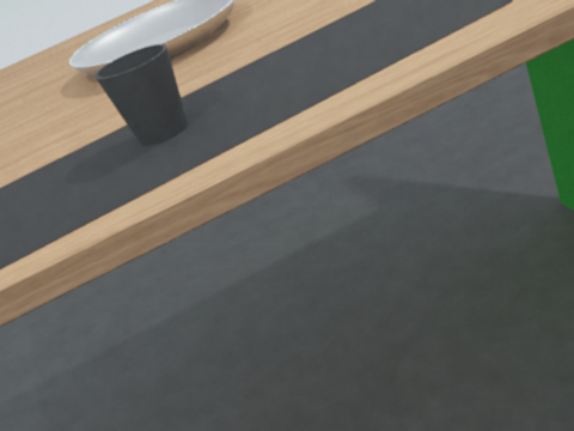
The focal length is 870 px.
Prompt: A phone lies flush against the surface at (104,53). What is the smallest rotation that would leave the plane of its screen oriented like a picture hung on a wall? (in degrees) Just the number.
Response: 58

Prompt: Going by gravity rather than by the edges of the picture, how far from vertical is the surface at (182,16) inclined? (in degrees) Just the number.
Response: 58

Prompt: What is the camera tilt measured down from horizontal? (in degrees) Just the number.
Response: 25

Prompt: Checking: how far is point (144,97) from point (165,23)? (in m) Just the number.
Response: 0.47

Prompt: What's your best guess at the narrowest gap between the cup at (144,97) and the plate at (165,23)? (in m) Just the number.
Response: 0.20

